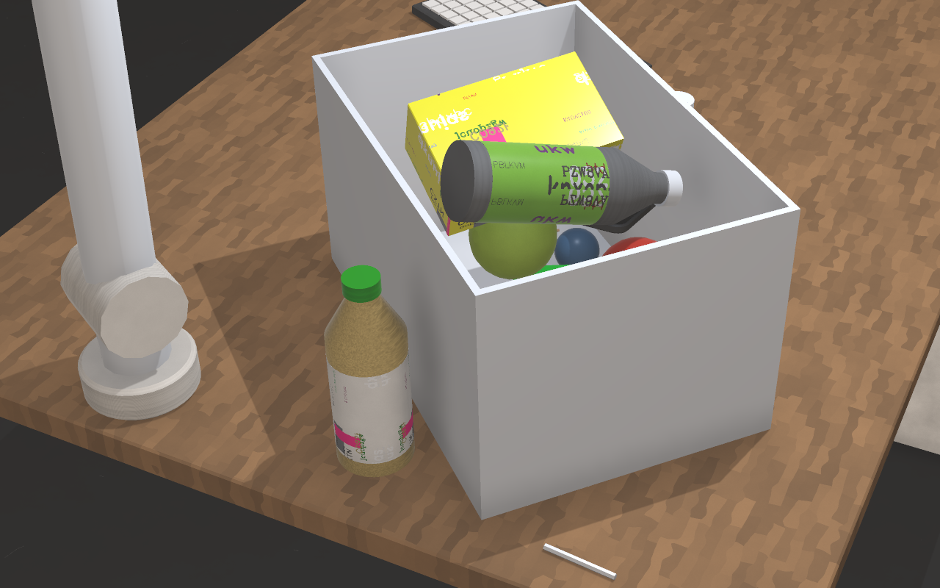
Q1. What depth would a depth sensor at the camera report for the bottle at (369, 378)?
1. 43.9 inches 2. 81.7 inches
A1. 1. 43.9 inches

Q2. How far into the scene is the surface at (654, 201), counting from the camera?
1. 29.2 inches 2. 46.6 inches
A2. 2. 46.6 inches

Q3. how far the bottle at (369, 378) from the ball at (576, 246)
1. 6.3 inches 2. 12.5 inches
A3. 2. 12.5 inches

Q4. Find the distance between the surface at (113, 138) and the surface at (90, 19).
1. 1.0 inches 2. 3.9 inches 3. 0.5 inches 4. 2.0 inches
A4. 2. 3.9 inches

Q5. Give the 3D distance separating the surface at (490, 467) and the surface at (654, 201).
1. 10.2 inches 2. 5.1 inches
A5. 1. 10.2 inches

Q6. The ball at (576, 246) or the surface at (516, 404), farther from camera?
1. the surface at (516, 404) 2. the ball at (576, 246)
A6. 2. the ball at (576, 246)

